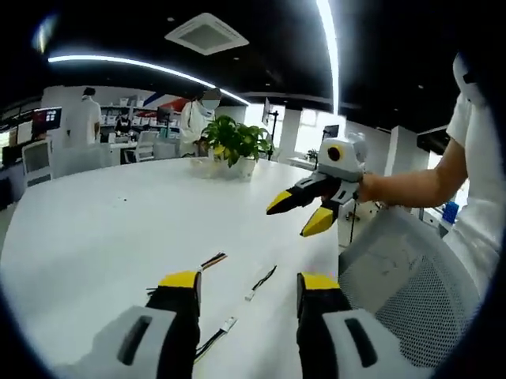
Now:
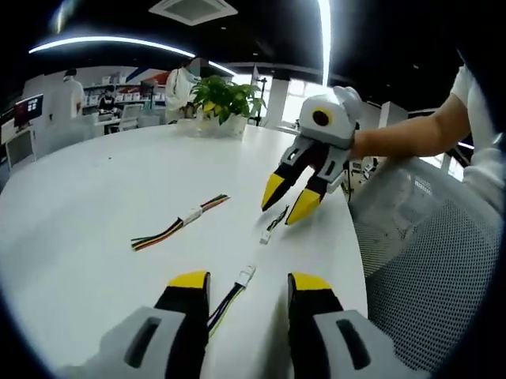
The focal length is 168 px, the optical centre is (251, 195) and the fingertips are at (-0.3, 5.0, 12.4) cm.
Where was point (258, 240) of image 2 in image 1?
[244, 297]
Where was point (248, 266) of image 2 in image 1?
[231, 317]
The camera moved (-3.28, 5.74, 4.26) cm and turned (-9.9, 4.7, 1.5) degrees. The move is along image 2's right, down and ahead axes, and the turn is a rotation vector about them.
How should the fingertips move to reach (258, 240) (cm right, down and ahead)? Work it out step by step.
Match in image 1: (244, 297)
Lens distortion: noticeable, but triangulation still works here
With the camera's turn undone = (244, 297) rotated by (9.9, -4.7, -1.5) degrees = (233, 261)
Disparity in x = 233 - 258 = -25 px
Pixels from centre = 233 - 251 = -18 px
Depth = (focal length × move right - pixels from centre × move ahead) / disparity = (168 × (-3.28) - (-18) × 4.26) / (-25) = (-551.04 - (-76.68)) / (-25) = -474.36 / (-25) = 19.0 cm
Right of the camera ≈ 0.9 cm
Down from the camera ≈ 5.2 cm
From the fingertips = (right, down, depth) - fingertips = (0.9, 5.2, 19.0) - (-0.3, 5.0, 12.4) = (1.2, 0.2, 6.6) cm
Between the fingers? no
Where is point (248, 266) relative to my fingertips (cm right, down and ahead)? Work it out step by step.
Match in image 1: (231, 317)
Lens distortion: too large to triangulate
Estimated depth ≈ 14.8 cm
Right of the camera ≈ -0.3 cm
Down from the camera ≈ 6.7 cm
From the fingertips = (right, down, depth) - fingertips = (-0.3, 6.7, 14.8) - (-0.3, 5.0, 12.4) = (0.0, 1.7, 2.4) cm
Between the fingers? no
